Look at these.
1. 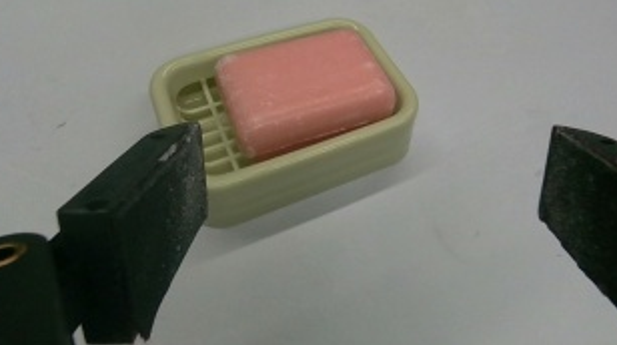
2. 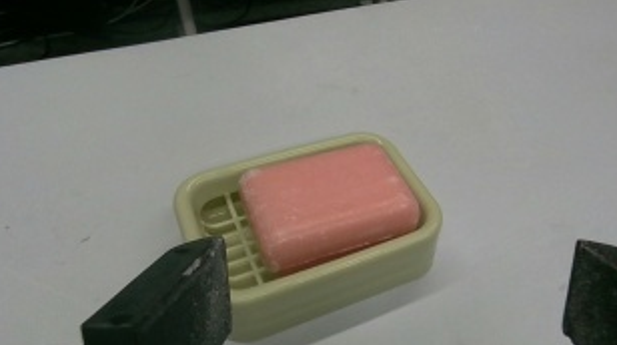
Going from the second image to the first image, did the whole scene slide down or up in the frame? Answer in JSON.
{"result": "up"}
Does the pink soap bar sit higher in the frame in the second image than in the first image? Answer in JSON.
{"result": "no"}
